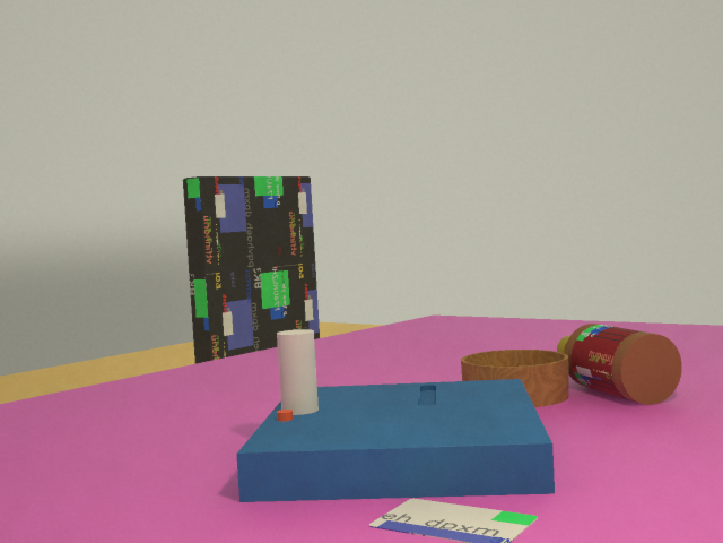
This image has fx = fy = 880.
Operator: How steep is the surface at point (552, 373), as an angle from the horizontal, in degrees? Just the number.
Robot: 90
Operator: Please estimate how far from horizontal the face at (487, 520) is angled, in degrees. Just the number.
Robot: 0
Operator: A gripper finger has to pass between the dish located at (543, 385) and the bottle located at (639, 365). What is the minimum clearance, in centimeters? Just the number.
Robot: 0.4
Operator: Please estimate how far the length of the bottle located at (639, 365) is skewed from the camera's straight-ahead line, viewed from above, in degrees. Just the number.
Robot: 18
